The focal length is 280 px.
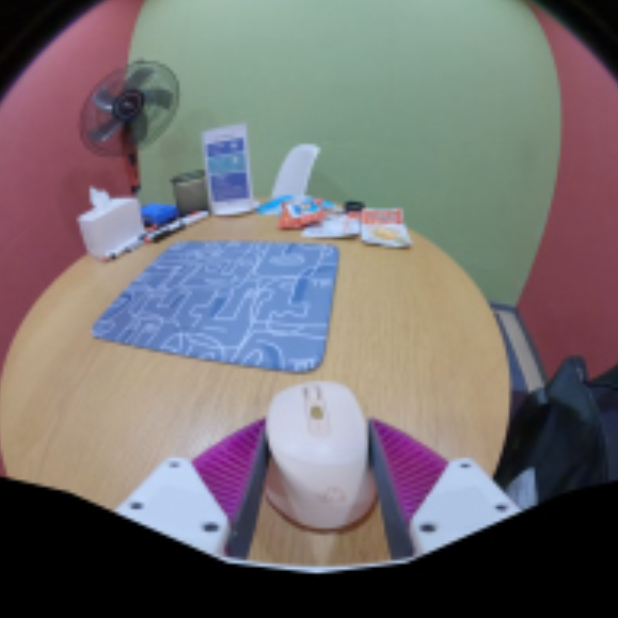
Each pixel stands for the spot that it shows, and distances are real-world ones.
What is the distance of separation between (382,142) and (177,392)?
126.4 cm

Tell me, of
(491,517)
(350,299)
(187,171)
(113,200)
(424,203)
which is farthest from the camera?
(187,171)

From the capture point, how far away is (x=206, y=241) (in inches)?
18.10

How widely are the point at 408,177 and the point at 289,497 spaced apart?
1334mm

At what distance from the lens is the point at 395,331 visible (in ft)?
0.930

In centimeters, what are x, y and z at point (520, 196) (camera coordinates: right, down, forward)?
(107.3, -59.1, 103.2)

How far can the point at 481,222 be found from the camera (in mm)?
1186

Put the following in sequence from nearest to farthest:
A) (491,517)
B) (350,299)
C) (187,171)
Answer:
(491,517) → (350,299) → (187,171)

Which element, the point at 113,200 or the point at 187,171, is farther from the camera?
the point at 187,171

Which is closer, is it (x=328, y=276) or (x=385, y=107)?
(x=328, y=276)

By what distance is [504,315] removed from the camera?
1407 mm

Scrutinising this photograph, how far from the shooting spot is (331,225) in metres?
0.486

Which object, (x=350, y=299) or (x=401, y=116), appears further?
(x=401, y=116)

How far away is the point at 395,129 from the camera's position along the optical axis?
3.337 feet

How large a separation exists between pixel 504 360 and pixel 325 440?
235 millimetres

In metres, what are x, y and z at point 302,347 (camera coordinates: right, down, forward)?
(-0.006, 0.036, 0.263)

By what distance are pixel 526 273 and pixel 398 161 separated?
1.004 meters

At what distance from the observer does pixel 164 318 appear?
29.9 cm

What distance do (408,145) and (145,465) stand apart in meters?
1.364

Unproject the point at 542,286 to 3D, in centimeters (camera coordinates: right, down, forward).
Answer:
(127.5, -13.9, 112.3)

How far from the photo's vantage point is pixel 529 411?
11.74 inches

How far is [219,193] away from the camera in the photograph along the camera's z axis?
549 mm

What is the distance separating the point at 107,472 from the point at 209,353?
0.513 ft
